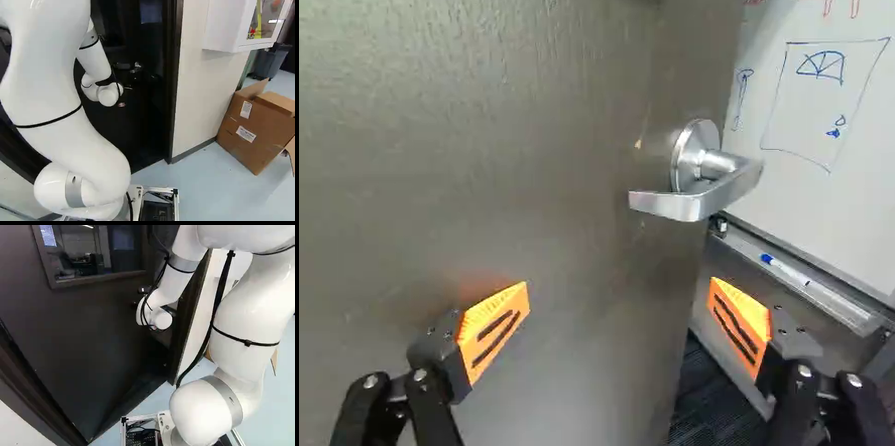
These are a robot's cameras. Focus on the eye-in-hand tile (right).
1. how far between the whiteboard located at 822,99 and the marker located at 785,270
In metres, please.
About 0.380 metres apart.
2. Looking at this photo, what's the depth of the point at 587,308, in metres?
Approximately 0.233 metres.
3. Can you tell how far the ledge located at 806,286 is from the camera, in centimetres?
About 50.6 centimetres from the camera.
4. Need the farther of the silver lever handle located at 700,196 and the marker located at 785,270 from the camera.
The more distant is the marker.
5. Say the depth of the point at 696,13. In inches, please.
7.8 inches.
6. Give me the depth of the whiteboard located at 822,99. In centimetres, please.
It's 44.6 centimetres away.
